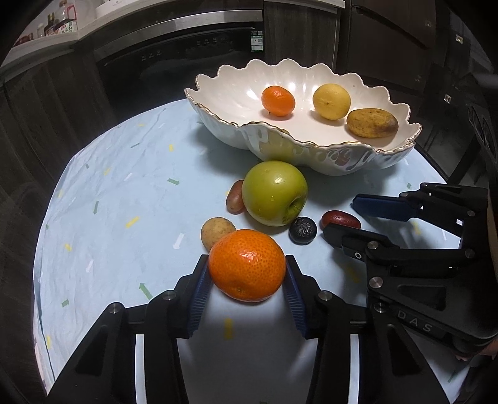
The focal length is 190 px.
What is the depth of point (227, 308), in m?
0.115
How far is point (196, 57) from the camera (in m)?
0.477
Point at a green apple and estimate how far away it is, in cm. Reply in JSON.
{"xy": [274, 187], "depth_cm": 12.2}
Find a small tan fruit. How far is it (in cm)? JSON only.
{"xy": [365, 122], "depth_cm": 18.2}
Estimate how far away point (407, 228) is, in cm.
13.6
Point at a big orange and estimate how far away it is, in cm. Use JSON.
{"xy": [246, 264], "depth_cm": 9.4}
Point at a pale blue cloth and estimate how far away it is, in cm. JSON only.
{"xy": [158, 174], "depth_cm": 19.3}
